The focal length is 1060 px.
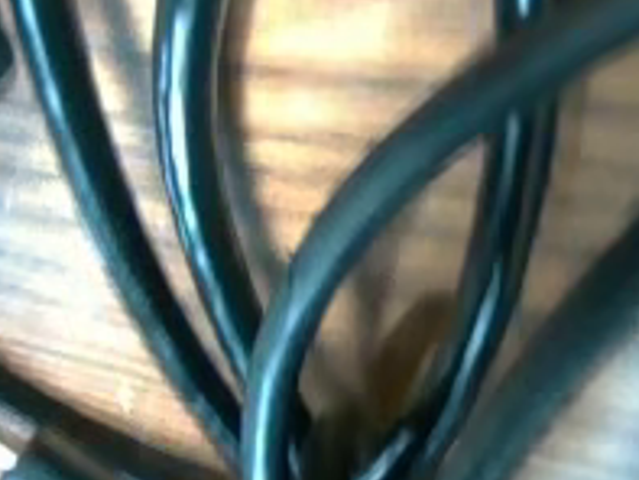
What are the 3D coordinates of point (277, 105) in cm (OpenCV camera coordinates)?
(-0.3, -1.2, 9.4)

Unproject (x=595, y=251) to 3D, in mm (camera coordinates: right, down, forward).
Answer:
(22, 1, 82)

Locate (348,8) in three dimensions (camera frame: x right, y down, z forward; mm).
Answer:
(3, -18, 83)

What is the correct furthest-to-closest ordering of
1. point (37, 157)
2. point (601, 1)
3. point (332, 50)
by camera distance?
point (37, 157) > point (332, 50) > point (601, 1)

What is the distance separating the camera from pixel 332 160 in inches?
3.67

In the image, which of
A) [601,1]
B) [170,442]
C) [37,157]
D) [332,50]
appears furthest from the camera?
[170,442]

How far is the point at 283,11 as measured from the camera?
8.7cm

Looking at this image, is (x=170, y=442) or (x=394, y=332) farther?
(x=170, y=442)

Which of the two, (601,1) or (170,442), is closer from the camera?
(601,1)

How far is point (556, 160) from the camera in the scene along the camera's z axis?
0.080m

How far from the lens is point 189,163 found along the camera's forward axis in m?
0.096

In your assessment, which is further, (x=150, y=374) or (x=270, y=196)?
(x=150, y=374)

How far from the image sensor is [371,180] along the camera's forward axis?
3.11 inches

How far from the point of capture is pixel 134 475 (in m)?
0.148

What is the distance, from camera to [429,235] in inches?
3.59

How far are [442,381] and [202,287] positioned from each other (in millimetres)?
26

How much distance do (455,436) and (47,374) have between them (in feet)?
0.231

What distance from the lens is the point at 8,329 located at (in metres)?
0.145

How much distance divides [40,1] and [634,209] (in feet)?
0.175

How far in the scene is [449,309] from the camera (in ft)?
0.310

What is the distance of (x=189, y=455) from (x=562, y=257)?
0.230 feet

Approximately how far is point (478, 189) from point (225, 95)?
2.5 cm
